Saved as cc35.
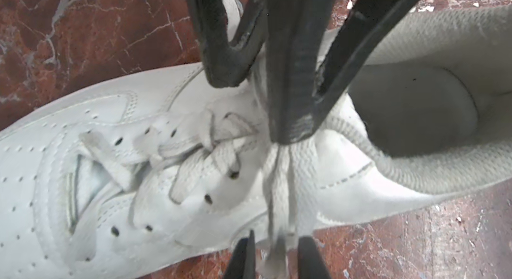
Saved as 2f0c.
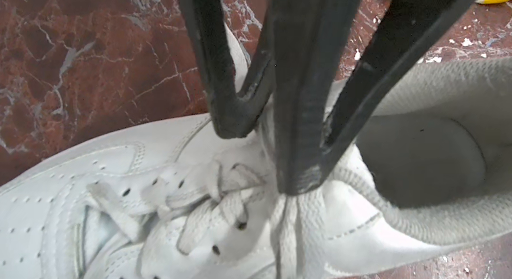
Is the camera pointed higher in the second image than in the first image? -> yes
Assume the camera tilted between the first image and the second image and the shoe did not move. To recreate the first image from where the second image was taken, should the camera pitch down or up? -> down
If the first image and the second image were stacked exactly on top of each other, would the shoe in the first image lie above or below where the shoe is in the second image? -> above
